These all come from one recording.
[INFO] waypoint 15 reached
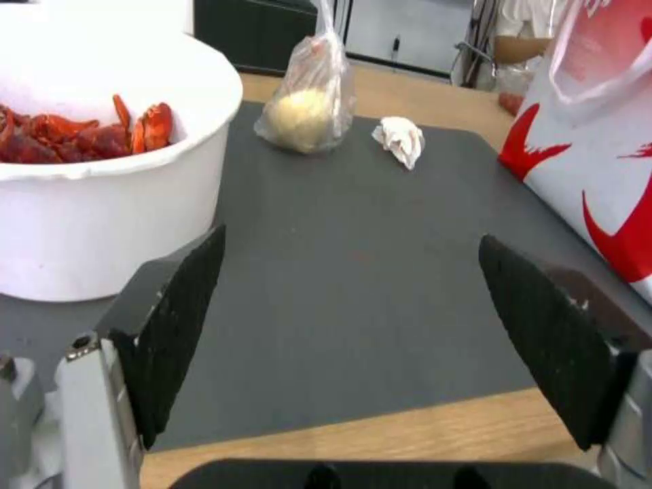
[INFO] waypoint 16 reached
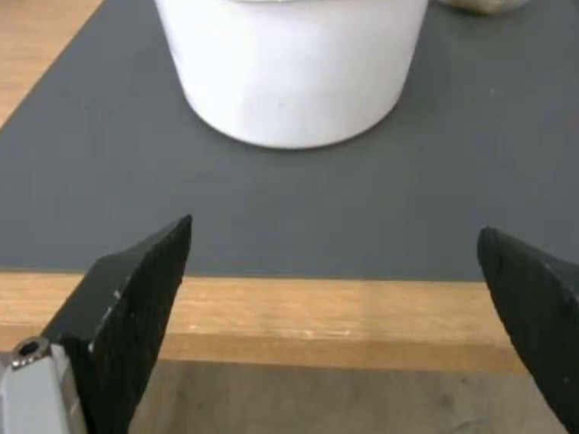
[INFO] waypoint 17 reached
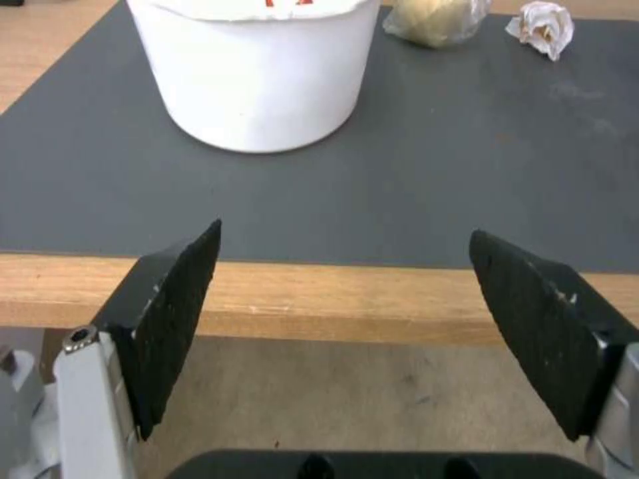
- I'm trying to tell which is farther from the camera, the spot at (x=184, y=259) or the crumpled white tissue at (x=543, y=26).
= crumpled white tissue at (x=543, y=26)
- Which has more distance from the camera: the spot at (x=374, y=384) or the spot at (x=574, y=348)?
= spot at (x=374, y=384)
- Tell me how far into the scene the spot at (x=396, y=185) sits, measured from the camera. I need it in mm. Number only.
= 253
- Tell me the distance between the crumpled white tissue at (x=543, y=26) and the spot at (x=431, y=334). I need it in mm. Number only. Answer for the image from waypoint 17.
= 378
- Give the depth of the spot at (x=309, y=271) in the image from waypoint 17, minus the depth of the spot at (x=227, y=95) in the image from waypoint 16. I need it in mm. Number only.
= -32
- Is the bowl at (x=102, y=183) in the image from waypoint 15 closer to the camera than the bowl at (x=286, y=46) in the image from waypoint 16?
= Yes
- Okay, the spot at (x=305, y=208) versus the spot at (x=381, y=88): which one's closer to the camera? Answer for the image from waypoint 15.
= spot at (x=305, y=208)
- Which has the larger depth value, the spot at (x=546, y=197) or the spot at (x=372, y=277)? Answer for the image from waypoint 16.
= spot at (x=546, y=197)
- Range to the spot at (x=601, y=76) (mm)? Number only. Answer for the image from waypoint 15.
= 363
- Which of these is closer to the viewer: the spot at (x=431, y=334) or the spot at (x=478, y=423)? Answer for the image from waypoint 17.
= spot at (x=431, y=334)
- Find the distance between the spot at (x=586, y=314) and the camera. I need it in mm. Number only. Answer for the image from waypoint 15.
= 78
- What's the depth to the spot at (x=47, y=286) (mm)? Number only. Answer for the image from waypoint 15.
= 196
